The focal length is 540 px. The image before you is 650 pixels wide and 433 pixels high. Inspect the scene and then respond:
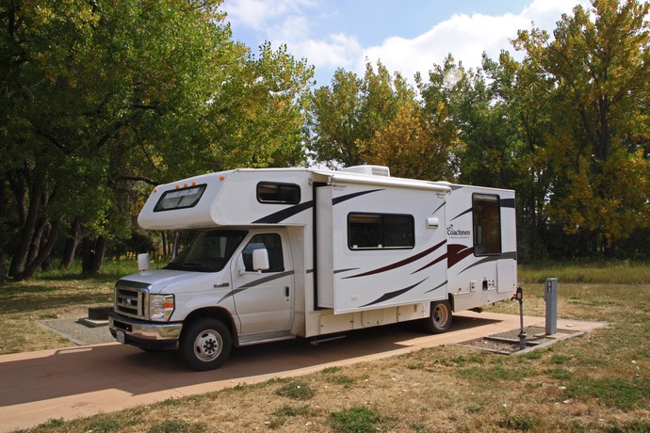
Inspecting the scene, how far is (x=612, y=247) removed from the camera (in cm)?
3175

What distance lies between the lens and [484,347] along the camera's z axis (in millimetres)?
9125

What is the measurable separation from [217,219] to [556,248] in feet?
107

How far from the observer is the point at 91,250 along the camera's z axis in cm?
2656

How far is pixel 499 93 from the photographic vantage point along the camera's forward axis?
3638cm

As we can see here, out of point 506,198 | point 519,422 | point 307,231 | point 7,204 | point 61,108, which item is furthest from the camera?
point 7,204

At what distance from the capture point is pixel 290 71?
18625 mm

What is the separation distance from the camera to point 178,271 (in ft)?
27.2

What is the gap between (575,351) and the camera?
27.5 feet

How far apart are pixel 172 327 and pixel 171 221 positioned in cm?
179

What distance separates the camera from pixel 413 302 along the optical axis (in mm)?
9688

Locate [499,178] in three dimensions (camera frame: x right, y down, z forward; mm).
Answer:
(11558, -2523, 35875)

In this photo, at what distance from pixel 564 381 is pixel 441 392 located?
5.26ft

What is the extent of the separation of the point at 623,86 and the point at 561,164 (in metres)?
5.02

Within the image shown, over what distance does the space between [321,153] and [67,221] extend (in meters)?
17.5

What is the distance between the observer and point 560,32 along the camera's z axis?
1182 inches

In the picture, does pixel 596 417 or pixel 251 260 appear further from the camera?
pixel 251 260

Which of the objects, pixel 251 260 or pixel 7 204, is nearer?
pixel 251 260

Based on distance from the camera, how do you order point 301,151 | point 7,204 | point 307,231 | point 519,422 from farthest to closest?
point 301,151
point 7,204
point 307,231
point 519,422

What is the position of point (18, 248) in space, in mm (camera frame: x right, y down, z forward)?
(-12031, 1238, 21281)

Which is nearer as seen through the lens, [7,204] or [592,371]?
[592,371]

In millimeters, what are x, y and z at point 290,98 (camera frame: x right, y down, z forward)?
(-1234, -4244, 19469)

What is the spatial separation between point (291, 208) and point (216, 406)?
3340 mm
